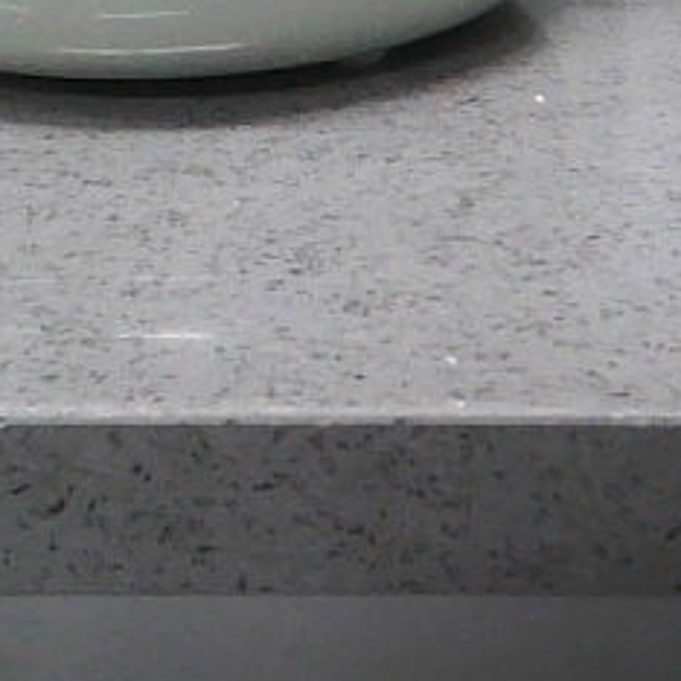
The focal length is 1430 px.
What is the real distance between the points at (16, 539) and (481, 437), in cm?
8.7
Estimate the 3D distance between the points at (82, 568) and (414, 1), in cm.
17.8
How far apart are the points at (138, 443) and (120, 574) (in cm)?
2.9
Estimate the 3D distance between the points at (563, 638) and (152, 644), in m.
0.084
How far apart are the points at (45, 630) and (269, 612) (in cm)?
4.6
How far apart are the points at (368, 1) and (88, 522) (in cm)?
16.3
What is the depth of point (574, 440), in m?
0.251
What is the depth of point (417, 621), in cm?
29.1
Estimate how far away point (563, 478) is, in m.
0.255
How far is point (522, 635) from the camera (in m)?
0.293
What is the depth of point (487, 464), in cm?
25.4
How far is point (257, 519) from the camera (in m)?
0.258
